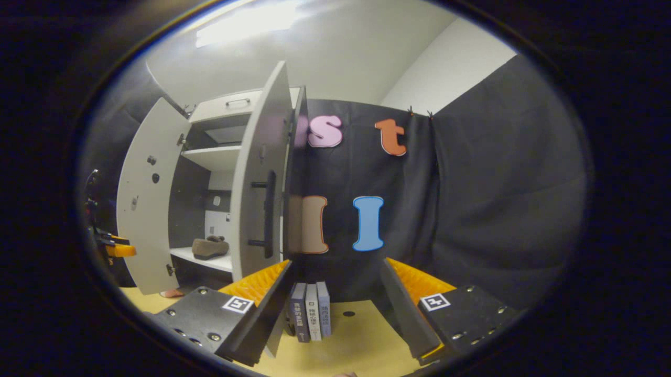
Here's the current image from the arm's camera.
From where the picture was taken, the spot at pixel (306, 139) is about 880 millimetres away.
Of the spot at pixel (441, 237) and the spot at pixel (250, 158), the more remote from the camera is the spot at pixel (441, 237).
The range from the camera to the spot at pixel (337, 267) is 765 millimetres.
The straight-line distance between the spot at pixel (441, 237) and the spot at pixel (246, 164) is 973 millimetres.
